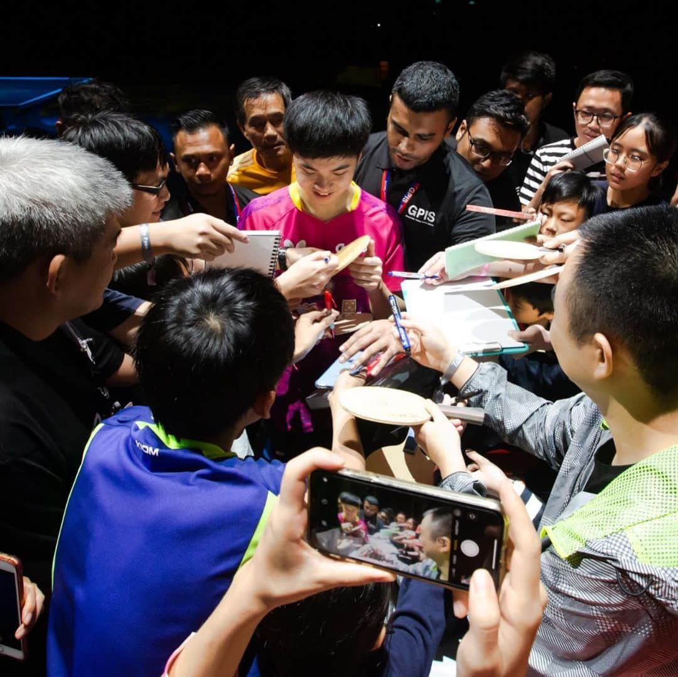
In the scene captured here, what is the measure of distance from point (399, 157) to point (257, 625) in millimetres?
2022

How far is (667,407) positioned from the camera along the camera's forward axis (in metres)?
0.99

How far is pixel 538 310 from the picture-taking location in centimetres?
214

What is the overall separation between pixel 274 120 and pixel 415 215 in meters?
1.21

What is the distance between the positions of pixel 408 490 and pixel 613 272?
0.57 m

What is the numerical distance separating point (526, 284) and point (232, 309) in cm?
136

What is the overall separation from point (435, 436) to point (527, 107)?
9.71ft

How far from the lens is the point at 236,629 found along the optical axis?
82cm

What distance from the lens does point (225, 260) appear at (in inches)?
74.7

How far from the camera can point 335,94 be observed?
7.01ft

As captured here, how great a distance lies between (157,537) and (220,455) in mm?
192

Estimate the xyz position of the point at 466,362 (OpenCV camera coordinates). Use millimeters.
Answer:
(356, 68, 1604)

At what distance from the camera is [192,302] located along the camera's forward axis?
115cm

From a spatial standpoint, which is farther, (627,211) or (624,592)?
(627,211)

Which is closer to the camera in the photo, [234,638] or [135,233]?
[234,638]

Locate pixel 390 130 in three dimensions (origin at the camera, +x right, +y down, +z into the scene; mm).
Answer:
(222, -887, 2449)

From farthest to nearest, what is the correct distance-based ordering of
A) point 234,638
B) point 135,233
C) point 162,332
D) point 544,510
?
point 135,233, point 544,510, point 162,332, point 234,638

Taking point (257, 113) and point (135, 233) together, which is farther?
point (257, 113)

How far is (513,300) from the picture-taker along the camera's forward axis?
2.19 metres

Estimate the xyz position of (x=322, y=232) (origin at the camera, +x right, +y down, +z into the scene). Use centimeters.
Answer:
(-6, -41, 218)

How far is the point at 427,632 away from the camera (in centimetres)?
112

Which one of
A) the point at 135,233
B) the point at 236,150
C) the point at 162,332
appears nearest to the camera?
the point at 162,332

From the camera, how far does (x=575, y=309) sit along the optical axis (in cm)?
109
